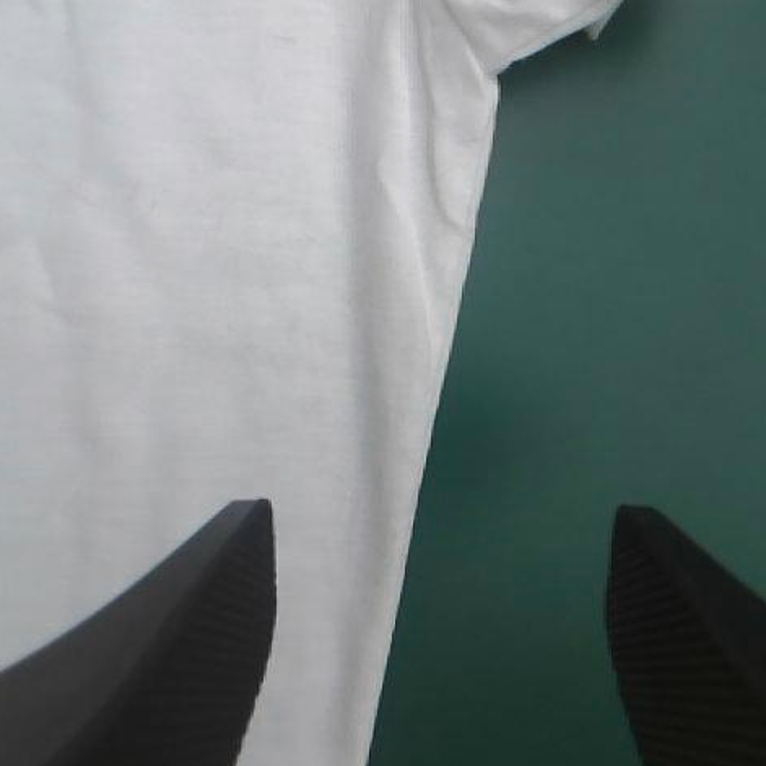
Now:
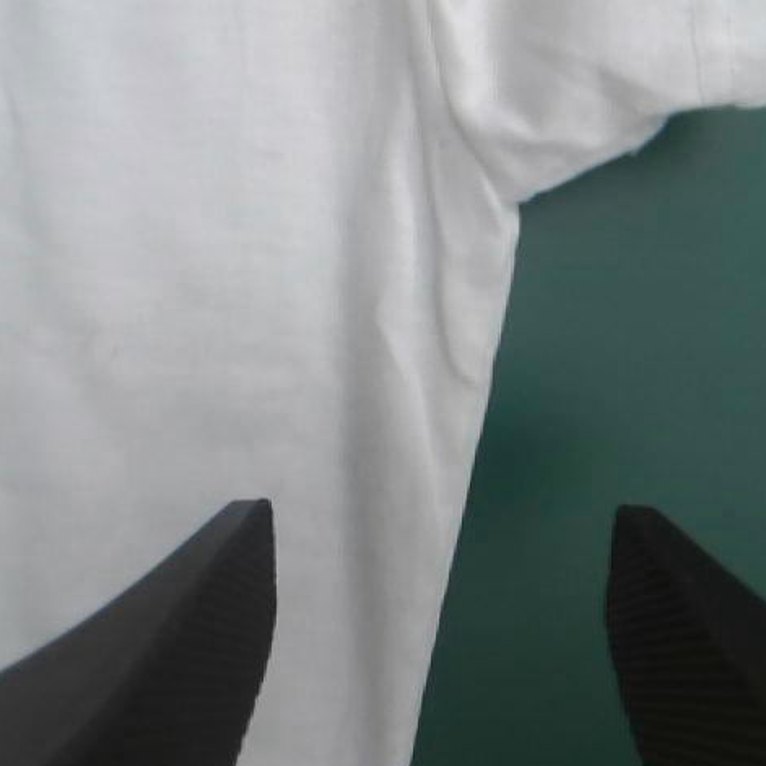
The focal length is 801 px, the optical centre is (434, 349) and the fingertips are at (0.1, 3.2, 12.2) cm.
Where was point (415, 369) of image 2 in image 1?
[411, 214]
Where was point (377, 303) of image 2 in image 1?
[378, 158]
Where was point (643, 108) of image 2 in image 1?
out of view
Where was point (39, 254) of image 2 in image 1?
[88, 120]
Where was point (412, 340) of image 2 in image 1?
[408, 192]
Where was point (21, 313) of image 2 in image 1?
[74, 170]
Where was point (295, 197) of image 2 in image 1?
[306, 76]
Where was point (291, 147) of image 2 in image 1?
[304, 32]
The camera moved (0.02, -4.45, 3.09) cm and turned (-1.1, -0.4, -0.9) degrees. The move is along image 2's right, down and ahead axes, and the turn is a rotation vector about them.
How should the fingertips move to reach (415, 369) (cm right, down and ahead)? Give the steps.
In image 1: (411, 214)
Lens distortion: small
Corrected for the turn = (411, 214) rotated by (1.1, 0.4, 0.9) degrees = (419, 198)
Shift in y = 198 - 369 = -171 px
Pixels from centre = 198 - 349 = -151 px
Depth = (focal length * move down - pixels from centre * move ahead) / shift = (801 * (-4.45) - (-151) * 3.09) / (-171) = (-3564.45 - (-466.59)) / (-171) = -3097.86 / (-171) = 18.1 cm
Right of the camera = (x - centre x) * depth / focal length = (415 - 434) * 18.1 / 801 = -0.4 cm
Down from the camera = (y - centre y) * depth / focal length = (369 - 349) * 18.1 / 801 = 0.5 cm
From the fingertips = (right, down, depth) - fingertips = (-0.4, 0.5, 18.1) - (0.1, 3.2, 12.2) = (-0.5, -2.7, 5.9) cm
Between the fingers? no
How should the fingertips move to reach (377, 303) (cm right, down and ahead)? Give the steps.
In image 1: (378, 158)
Lens distortion: small
Corrected for the turn = (378, 158) rotated by (1.1, 0.4, 0.9) degrees = (387, 141)
Shift in y = 141 - 303 = -162 px
Pixels from centre = 141 - 349 = -208 px
Depth = (focal length * move down - pixels from centre * move ahead) / shift = (801 * (-4.45) - (-208) * 3.09) / (-162) = (-3564.45 - (-642.72)) / (-162) = -2921.73 / (-162) = 18.0 cm
Right of the camera = (x - centre x) * depth / focal length = (377 - 434) * 18.0 / 801 = -1.3 cm
Down from the camera = (y - centre y) * depth / focal length = (303 - 349) * 18.0 / 801 = -1.0 cm
From the fingertips = (right, down, depth) - fingertips = (-1.3, -1.0, 18.0) - (0.1, 3.2, 12.2) = (-1.4, -4.2, 5.8) cm
Between the fingers? no
